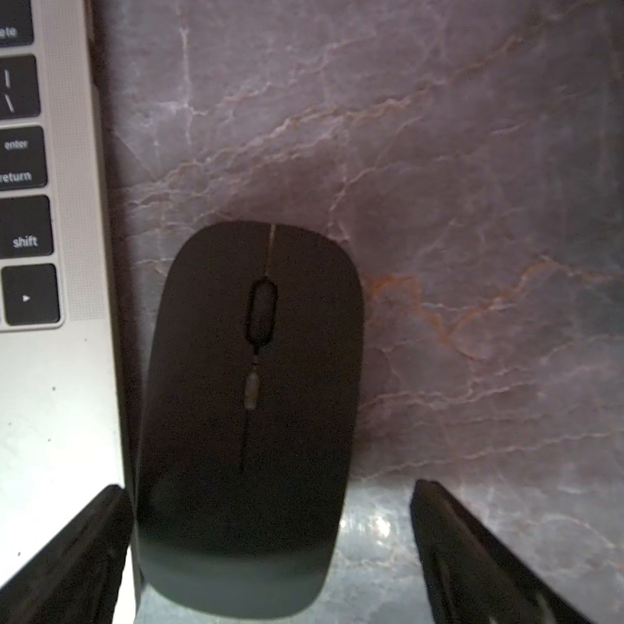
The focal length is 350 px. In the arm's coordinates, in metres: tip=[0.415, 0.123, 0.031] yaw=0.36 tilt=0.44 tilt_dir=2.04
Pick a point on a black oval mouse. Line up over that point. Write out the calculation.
Black oval mouse: at (250, 404)
Where the gripper would land: (270, 505)
Offset right in the picture ≈ -0.006 m
Offset up in the picture ≈ 0.027 m
Picture right, in the arm's axes = (cos(yaw), sin(yaw)) = (cos(0.36), sin(0.36)) = (0.936, 0.352)
Picture up, in the arm's axes = (-sin(yaw), cos(yaw)) = (-0.352, 0.936)
Move = offset right × picture right + offset up × picture up = -0.006 × (0.936, 0.352) + 0.027 × (-0.352, 0.936) = (-0.015, 0.023) m
Goal = tip + move = (0.415, 0.123) + (-0.015, 0.023) = (0.400, 0.146) m
Distance to move = √((-0.015)² + 0.023²) = 0.027 m
Already lined up (within 0.02 m)? 0.027 ≥ 0.02, so no
